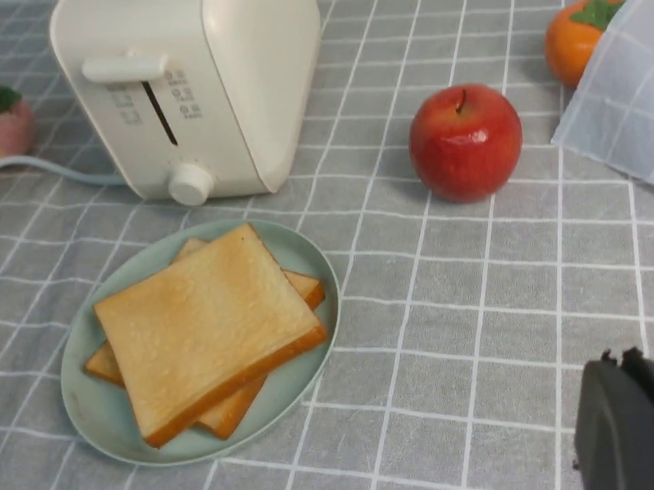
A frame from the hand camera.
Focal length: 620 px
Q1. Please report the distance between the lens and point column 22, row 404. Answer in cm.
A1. It's roughly 43.1 centimeters from the lens.

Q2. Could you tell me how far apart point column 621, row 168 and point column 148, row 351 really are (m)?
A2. Around 0.351 meters, point to point.

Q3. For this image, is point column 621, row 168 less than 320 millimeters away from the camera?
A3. no

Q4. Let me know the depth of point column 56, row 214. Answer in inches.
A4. Depth: 22.1 inches.

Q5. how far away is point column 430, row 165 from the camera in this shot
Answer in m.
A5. 0.430 meters from the camera.

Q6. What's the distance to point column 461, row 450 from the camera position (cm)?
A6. Looks like 33.9 centimeters.

